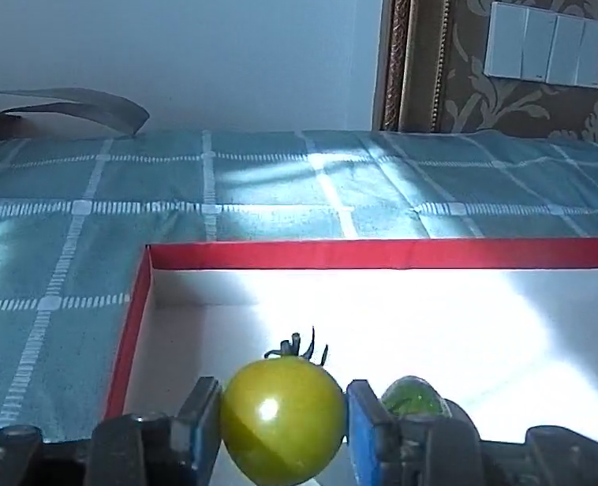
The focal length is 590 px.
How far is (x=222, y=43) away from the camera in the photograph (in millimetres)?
627

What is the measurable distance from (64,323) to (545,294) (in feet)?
0.857

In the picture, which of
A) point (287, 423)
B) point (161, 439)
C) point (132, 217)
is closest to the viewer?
point (161, 439)

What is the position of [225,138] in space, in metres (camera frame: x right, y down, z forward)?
(-0.067, -0.095, 0.525)

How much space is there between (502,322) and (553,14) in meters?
0.496

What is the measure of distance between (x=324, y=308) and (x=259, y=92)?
42.0cm

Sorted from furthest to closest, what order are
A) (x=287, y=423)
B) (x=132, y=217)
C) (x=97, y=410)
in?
(x=132, y=217)
(x=97, y=410)
(x=287, y=423)

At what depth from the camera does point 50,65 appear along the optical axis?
2.002 feet

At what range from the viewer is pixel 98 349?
0.861ft

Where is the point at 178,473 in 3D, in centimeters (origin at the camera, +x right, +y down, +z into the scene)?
(-2.1, 4.0, 9.5)

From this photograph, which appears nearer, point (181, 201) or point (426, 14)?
point (181, 201)

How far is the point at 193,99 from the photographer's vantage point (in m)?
0.651

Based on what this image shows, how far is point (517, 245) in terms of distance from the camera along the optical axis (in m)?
0.315

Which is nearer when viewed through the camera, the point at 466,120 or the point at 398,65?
the point at 398,65

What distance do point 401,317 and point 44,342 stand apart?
17.7cm

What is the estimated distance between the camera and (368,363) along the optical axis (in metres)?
0.262

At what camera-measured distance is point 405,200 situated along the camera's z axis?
0.439 metres

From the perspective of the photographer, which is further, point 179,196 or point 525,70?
point 525,70

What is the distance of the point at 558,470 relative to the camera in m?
0.078

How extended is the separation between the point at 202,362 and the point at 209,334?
19 mm

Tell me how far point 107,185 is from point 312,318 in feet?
0.724

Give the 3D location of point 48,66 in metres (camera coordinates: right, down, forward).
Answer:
(-0.286, -0.203, 0.610)

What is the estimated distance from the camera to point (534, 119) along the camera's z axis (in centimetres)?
68.6
